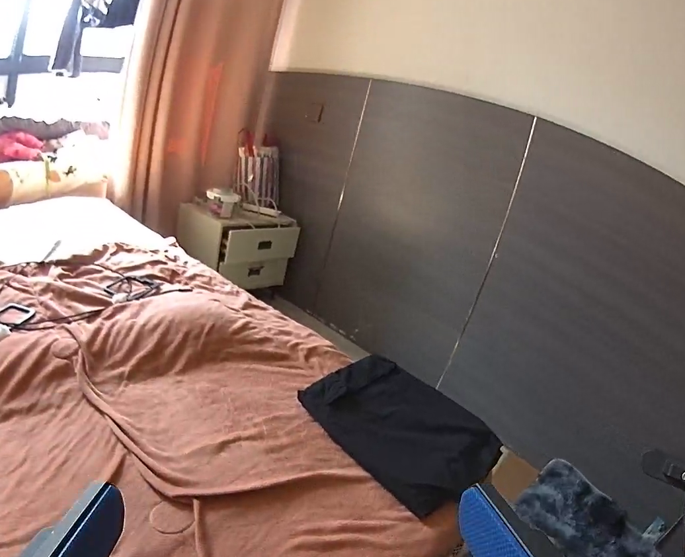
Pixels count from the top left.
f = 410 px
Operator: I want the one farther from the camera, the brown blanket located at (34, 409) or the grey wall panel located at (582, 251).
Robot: The grey wall panel
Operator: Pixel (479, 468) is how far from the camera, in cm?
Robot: About 57.3 cm
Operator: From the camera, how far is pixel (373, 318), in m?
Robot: About 1.692 m
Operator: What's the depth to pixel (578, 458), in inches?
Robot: About 46.2 in
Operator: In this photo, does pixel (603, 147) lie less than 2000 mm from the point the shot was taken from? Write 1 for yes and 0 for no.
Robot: 1
